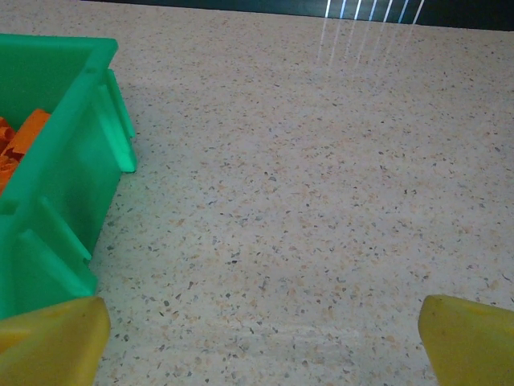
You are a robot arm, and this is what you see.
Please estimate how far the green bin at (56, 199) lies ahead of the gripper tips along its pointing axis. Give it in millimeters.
Close to 55 mm.

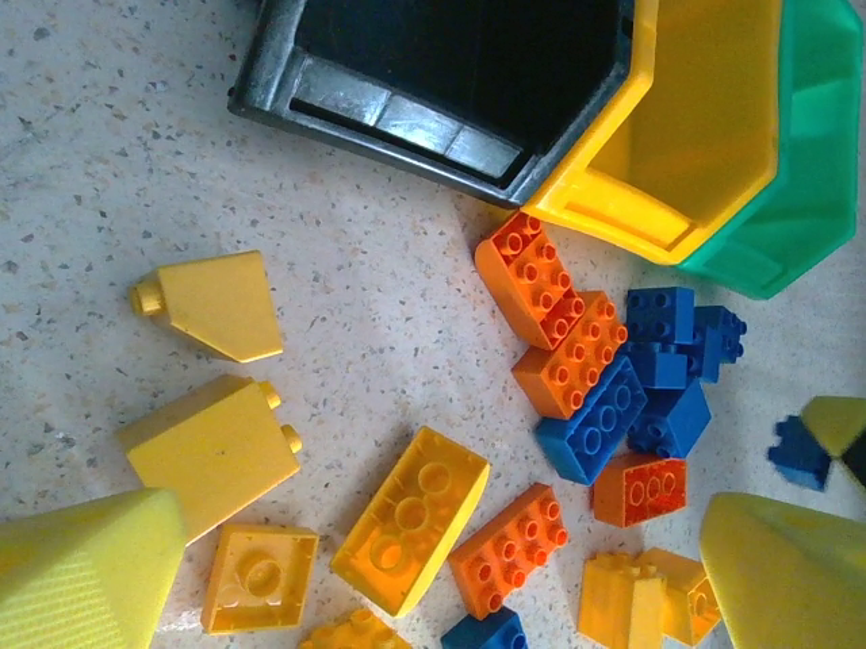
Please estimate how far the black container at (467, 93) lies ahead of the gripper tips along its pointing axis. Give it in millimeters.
Close to 196 mm.

